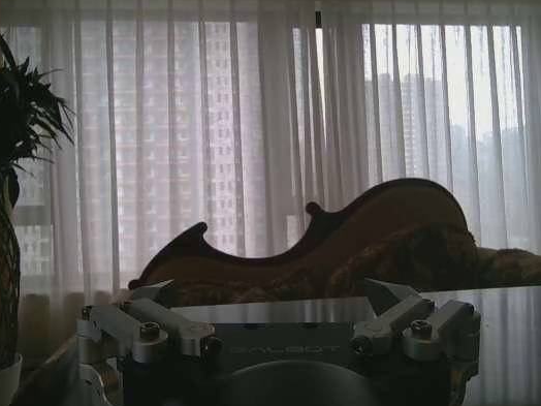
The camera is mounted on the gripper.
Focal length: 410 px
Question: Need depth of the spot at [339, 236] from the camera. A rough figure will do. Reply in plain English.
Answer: 2.0 meters from the camera.

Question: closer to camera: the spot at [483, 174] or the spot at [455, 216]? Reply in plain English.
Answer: The spot at [455, 216], it seems.

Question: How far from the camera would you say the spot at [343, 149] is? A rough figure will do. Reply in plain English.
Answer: 2.7 meters from the camera.

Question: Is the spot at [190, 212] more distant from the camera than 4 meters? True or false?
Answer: False.

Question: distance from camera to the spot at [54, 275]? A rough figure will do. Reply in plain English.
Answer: The spot at [54, 275] sits about 2.4 meters away.

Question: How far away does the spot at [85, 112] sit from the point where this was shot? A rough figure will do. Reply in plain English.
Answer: 2.4 meters from the camera.

